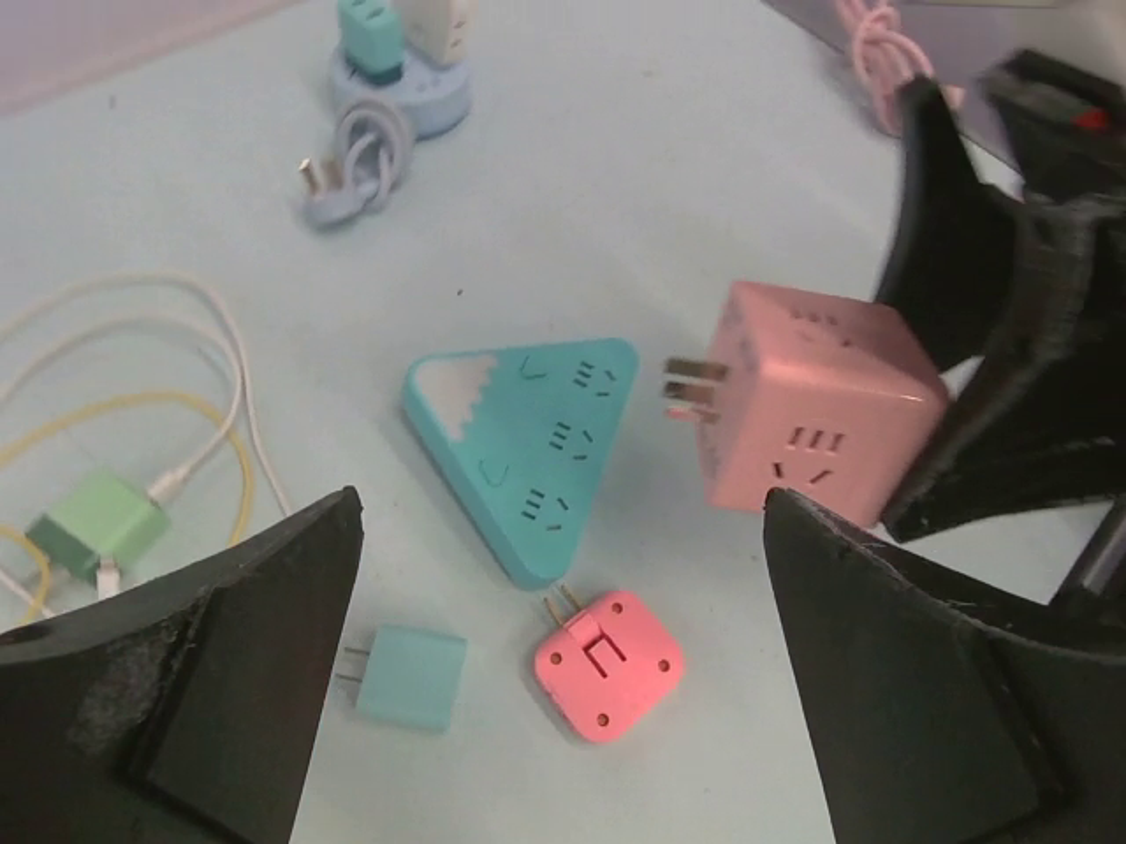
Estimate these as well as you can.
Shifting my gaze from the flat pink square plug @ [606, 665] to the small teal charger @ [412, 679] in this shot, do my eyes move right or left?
left
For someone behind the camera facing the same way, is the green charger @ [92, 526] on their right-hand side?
no
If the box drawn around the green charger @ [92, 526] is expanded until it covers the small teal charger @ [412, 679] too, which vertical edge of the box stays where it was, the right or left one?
left
